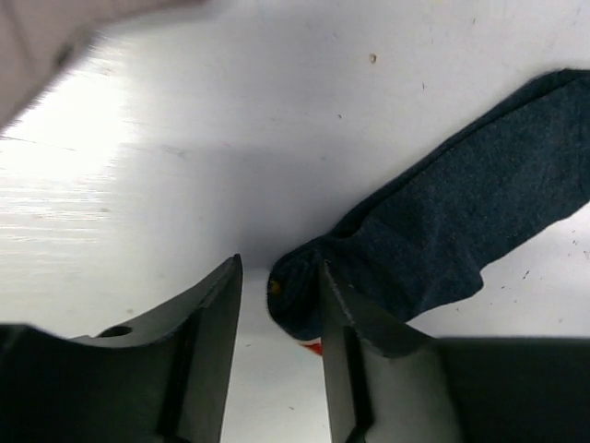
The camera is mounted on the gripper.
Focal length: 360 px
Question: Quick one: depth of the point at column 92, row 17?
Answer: approximately 9.7cm

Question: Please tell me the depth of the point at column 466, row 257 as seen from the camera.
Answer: approximately 18.1cm

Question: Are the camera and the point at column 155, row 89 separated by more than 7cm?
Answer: yes

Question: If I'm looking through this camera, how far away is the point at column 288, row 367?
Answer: approximately 20.6cm

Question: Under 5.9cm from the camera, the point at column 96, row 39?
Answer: no

